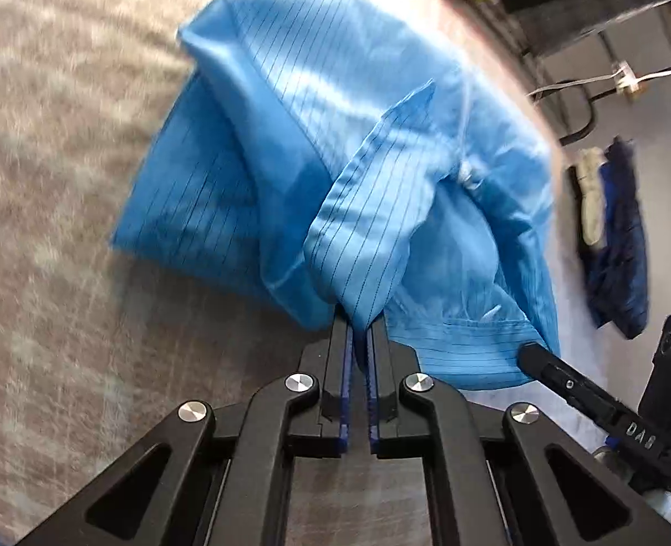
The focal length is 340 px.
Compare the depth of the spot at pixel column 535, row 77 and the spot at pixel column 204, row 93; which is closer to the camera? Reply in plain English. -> The spot at pixel column 204, row 93, I think.
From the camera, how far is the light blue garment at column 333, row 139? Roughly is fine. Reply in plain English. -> Looks like 154 millimeters.
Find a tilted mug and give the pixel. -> I can't see the tilted mug here.
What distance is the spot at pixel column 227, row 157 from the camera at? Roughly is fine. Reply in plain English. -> I'd estimate 146 millimeters.
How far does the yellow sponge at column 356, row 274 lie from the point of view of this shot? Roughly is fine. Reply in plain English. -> I can't find the yellow sponge in this picture.
